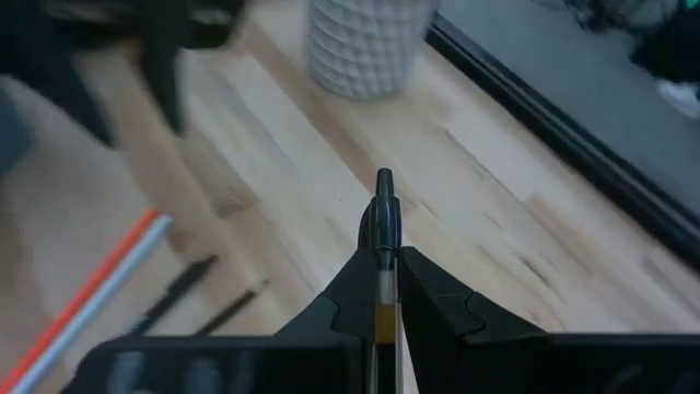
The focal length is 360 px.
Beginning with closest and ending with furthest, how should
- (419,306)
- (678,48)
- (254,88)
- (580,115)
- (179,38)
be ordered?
1. (419,306)
2. (179,38)
3. (254,88)
4. (580,115)
5. (678,48)

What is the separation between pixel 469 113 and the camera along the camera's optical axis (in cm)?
43.9

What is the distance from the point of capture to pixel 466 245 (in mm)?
337

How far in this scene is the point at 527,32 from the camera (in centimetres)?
226.5

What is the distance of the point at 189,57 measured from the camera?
0.416 metres

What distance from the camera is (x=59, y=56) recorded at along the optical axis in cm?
17.5

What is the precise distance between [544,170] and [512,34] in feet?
7.278

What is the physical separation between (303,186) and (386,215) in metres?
0.239

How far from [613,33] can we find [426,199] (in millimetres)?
2915

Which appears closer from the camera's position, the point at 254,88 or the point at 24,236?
the point at 24,236

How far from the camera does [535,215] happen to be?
36.9cm

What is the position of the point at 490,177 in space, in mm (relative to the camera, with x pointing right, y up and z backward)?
(152, 22, -387)

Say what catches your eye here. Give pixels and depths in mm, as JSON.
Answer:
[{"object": "slim dark pen", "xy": [383, 211], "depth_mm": 114}]

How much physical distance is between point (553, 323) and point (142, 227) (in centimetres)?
36.1

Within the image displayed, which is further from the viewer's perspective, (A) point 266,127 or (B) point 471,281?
(A) point 266,127

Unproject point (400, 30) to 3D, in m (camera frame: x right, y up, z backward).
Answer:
(0.048, 0.163, -0.343)

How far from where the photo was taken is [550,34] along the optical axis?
2289 mm

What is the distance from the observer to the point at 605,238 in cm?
36.7
